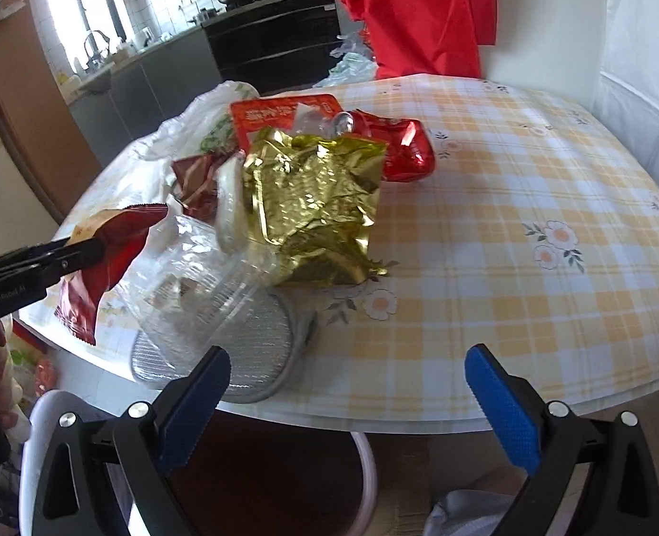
Answer this for the image: the spot at pixel (332, 64) closer to the camera than the spot at pixel (452, 307)?
Answer:
nope
How far off is the spot at pixel (215, 139) from whoever took this picture in mm? Roughly is fine.
Answer:
315 mm
Say the depth of the spot at pixel (424, 48). Give it in mm. Roughly is fine.
Answer:
435 mm
Who's farther from the camera here, the spot at pixel (463, 94) or the spot at pixel (249, 59)?
Answer:
the spot at pixel (249, 59)
What's the length of the vector from the spot at pixel (249, 59) to the spot at pixel (215, 139) in mm? Roughly is fine.
Answer:
1878 mm
